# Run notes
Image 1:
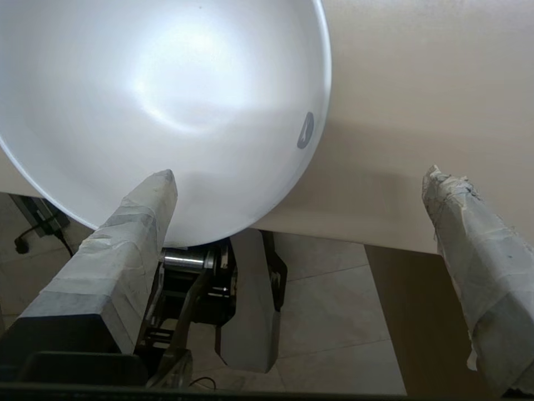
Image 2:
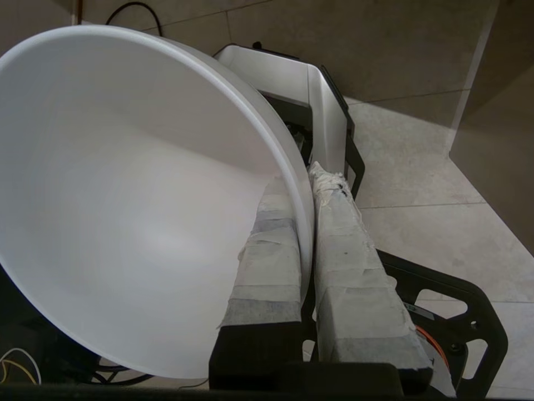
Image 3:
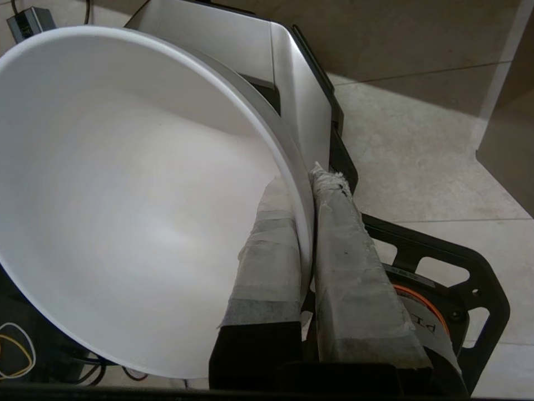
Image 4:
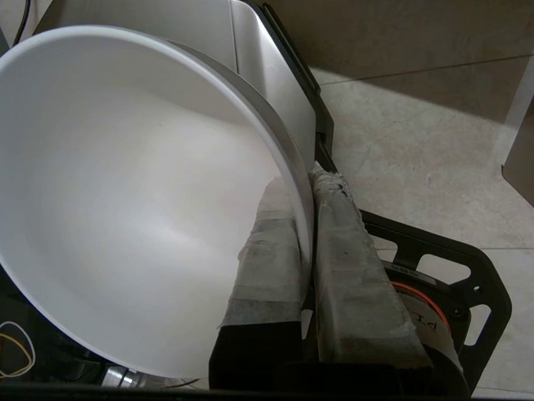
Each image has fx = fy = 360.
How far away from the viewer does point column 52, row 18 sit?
0.50 m.

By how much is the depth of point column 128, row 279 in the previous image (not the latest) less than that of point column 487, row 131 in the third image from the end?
0.56 m.

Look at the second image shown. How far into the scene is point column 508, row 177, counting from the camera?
0.56 m.

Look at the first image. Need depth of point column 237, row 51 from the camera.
0.15 m.

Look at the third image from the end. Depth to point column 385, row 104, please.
1.06 m.

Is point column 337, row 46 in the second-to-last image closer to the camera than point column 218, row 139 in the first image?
No.

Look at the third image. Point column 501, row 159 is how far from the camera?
0.59 m.

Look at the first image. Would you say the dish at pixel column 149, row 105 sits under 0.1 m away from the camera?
No.

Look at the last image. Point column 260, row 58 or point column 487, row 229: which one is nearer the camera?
Point column 260, row 58.

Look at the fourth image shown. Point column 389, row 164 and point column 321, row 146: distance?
0.25 m.

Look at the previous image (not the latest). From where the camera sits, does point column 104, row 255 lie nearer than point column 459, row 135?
Yes.

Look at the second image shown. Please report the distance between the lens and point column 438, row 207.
1.10 m.

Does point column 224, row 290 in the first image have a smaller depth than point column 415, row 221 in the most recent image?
No.

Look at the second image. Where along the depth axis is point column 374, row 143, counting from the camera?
1.11 m.

